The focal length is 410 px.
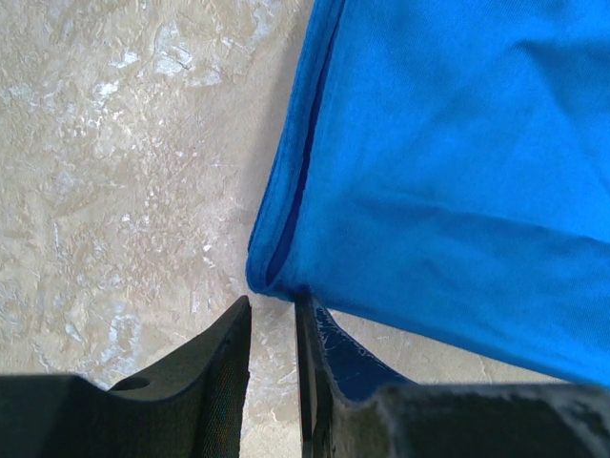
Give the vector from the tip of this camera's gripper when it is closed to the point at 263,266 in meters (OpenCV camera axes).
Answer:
(-0.006, -0.012, 0.006)

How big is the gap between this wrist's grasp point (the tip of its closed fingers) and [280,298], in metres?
0.010

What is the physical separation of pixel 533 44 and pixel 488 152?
0.036 meters

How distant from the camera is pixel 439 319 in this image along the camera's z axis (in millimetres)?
159

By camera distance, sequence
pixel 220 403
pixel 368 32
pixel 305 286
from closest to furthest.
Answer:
1. pixel 220 403
2. pixel 368 32
3. pixel 305 286

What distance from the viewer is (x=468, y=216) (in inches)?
5.79

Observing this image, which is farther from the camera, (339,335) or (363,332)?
(363,332)

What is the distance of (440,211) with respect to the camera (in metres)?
0.147

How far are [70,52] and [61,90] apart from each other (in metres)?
0.013

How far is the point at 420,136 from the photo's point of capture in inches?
5.51

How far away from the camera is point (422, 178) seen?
0.144 metres

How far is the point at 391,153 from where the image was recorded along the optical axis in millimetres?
142

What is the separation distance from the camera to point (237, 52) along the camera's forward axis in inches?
5.32

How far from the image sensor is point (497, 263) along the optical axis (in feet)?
0.500

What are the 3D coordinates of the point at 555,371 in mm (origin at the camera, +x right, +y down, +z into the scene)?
(101, 58, 165)

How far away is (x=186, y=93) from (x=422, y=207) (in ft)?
0.299

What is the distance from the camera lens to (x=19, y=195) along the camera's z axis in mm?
150

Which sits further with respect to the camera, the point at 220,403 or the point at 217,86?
the point at 217,86

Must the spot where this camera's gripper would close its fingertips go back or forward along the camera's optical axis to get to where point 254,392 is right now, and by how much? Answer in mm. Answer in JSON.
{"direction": "forward", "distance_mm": 28}

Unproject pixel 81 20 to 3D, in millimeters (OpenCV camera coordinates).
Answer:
(-73, -68, 132)

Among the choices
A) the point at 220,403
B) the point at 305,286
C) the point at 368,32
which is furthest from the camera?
the point at 305,286

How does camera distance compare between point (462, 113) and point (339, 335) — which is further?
point (462, 113)

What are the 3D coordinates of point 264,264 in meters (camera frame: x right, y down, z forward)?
(-0.015, 0.013, 0.153)

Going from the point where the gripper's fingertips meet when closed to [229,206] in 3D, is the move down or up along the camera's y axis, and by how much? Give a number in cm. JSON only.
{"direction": "up", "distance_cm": 3.5}

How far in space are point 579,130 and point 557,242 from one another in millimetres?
40

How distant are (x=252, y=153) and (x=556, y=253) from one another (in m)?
0.117

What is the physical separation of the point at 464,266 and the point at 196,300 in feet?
0.341
